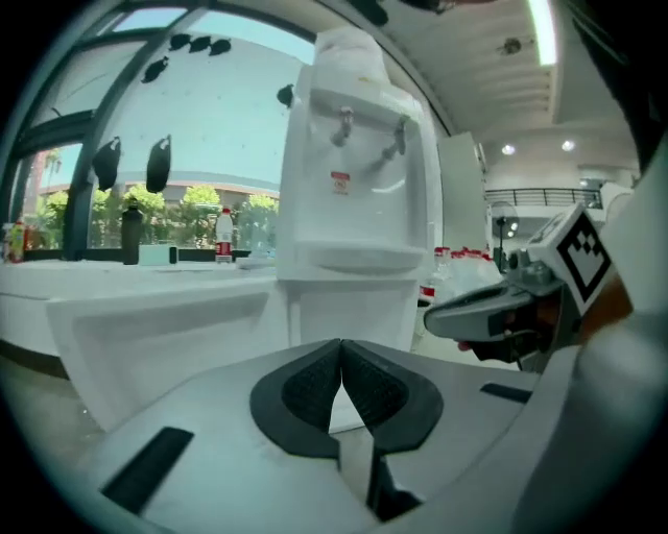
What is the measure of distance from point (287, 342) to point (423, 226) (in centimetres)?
33.8

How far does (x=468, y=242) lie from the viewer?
1284 millimetres

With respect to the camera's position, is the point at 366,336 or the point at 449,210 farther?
the point at 449,210

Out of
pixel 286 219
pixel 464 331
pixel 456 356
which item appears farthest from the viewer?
pixel 456 356

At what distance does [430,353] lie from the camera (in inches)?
25.27

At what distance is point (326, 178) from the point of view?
249mm

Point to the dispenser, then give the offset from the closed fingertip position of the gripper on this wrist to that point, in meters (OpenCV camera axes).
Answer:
[355, 189], offset (0.024, -0.192, 0.157)

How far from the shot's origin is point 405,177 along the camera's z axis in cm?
29.3

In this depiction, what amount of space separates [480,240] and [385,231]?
1.57 metres

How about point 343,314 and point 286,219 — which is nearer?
point 286,219

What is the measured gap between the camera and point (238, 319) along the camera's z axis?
0.642 ft

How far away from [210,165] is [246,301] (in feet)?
2.69

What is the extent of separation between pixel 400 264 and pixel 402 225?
92 mm

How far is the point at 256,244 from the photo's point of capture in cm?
76.6

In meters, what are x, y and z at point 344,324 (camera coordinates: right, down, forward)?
(0.015, 0.118, 0.303)

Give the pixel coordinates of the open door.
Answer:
[157, 334]

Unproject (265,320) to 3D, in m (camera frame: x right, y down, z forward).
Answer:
(-0.114, 0.087, 0.229)

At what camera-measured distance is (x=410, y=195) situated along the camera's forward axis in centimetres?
29.3

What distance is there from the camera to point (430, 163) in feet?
0.91
